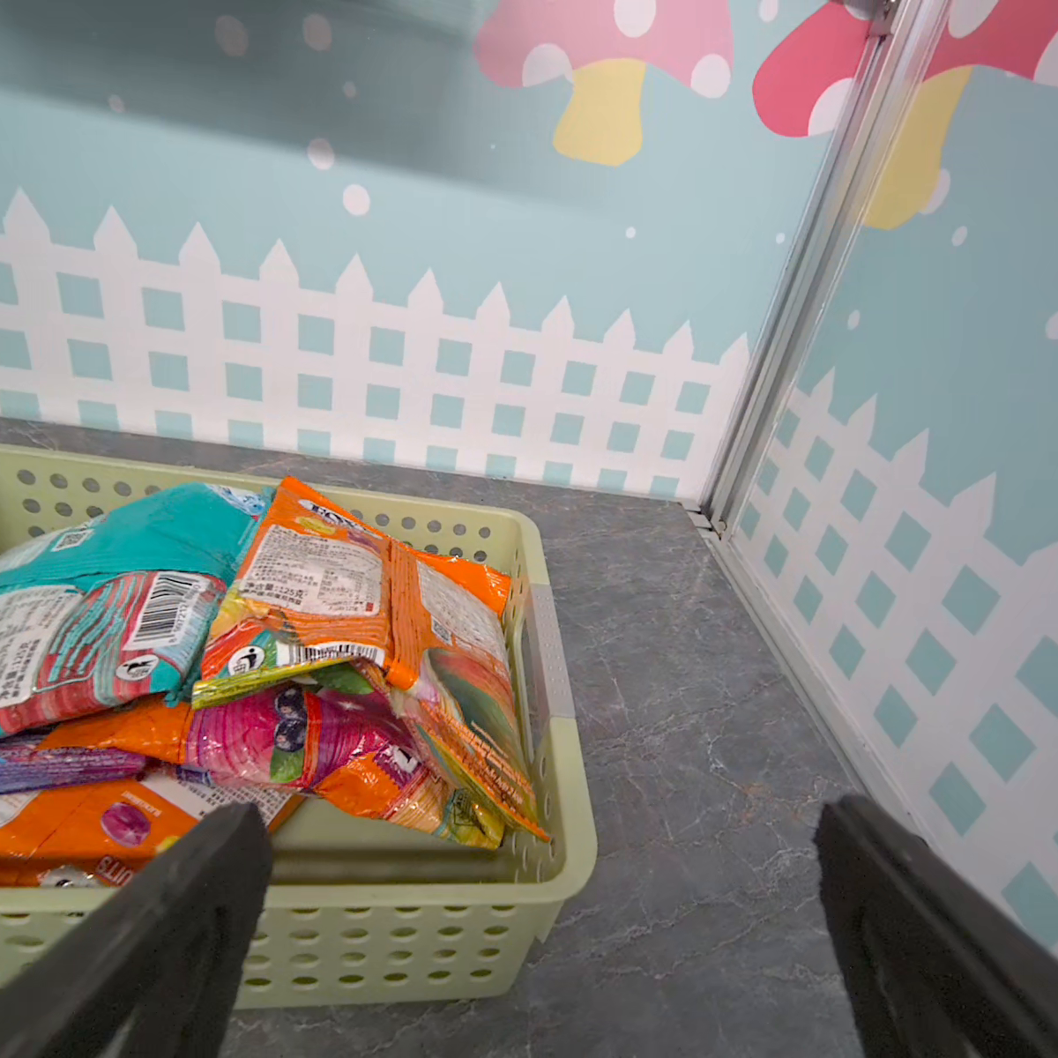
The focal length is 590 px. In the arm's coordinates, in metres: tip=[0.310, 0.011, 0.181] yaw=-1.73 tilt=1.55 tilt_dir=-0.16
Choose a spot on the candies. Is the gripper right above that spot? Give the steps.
Candies: at (219, 659)
Spot straight below the gripper: below the picture
Offset right in the picture ≈ -0.096 m
Offset up in the picture ≈ 0.086 m
Picture right, in the arm's axes = (cos(yaw), sin(yaw)) = (cos(-1.73), sin(-1.73)) = (-0.159, -0.987)
Picture up, in the arm's axes = (-sin(yaw), cos(yaw)) = (0.987, -0.159)
Move = offset right × picture right + offset up × picture up = -0.096 × (-0.159, -0.987) + 0.086 × (0.987, -0.159) = (0.100, 0.081) m
Target = tip + move = (0.310, 0.011) + (0.100, 0.081) = (0.410, 0.092) m
Distance to move = √(0.100² + 0.081²) = 0.129 m
Lined up (within 0.02 m)? 0.129 ≥ 0.02, so no
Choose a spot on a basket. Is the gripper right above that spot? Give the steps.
Basket: at (349, 925)
Spot straight below the gripper: below the picture
Offset right in the picture ≈ -0.040 m
Offset up in the picture ≈ 0.043 m
Picture right, in the arm's axes = (cos(yaw), sin(yaw)) = (cos(-1.73), sin(-1.73)) = (-0.159, -0.987)
Picture up, in the arm's axes = (-sin(yaw), cos(yaw)) = (0.987, -0.159)
Move = offset right × picture right + offset up × picture up = -0.040 × (-0.159, -0.987) + 0.043 × (0.987, -0.159) = (0.049, 0.033) m
Target = tip + move = (0.310, 0.011) + (0.049, 0.033) = (0.359, 0.044) m
Distance to move = √(0.049² + 0.033²) = 0.059 m
Lined up (within 0.02 m)? 0.059 ≥ 0.02, so no
